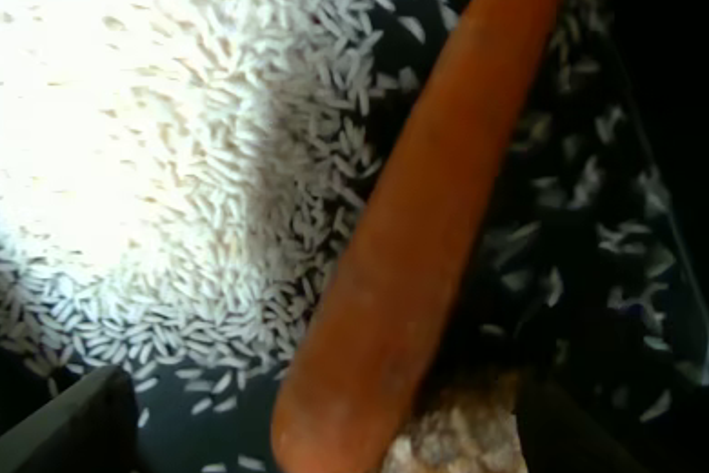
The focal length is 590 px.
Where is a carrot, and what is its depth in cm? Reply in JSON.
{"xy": [366, 353], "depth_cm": 12.8}
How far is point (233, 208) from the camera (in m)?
0.14
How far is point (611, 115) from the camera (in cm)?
14.3
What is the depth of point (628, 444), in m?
0.07
